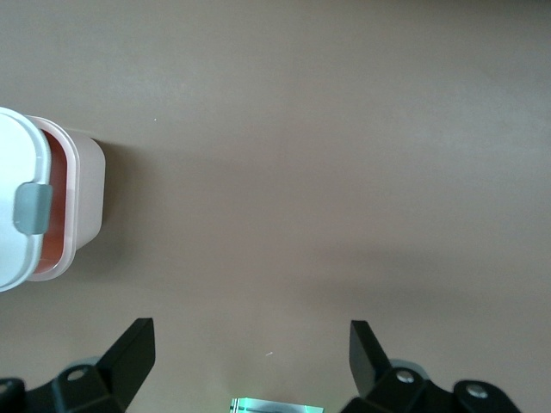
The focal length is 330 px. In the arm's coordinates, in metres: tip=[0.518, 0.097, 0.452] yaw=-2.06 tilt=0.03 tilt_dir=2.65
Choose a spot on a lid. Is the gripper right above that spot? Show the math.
Lid: pixel (26, 191)
Where the gripper would land: (269, 203)
Error right in the image ≈ -0.314 m
Error up in the image ≈ 0.043 m
Image right, in the arm's axes = (cos(yaw), sin(yaw)) = (cos(-2.06), sin(-2.06)) = (-0.470, -0.883)
Image up, in the arm's axes = (-sin(yaw), cos(yaw)) = (0.883, -0.470)
Move = error right × image right + error up × image up = -0.314 × (-0.470, -0.883) + 0.043 × (0.883, -0.470) = (0.186, 0.257) m
New position = tip + move = (0.518, 0.097) + (0.186, 0.257) = (0.704, 0.354) m
Distance to move = √(0.186² + 0.257²) = 0.317 m
Lined up (within 0.02 m)? 0.317 ≥ 0.02, so no
